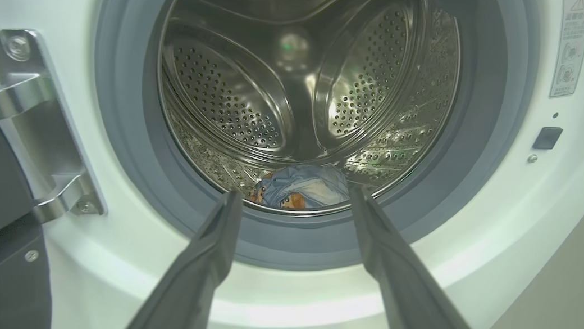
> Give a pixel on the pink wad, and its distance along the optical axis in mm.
I don't see the pink wad anywhere in the frame.
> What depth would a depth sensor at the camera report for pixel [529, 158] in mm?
~244 mm.
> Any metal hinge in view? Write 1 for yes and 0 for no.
1
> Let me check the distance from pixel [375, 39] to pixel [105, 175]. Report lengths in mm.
~457 mm.
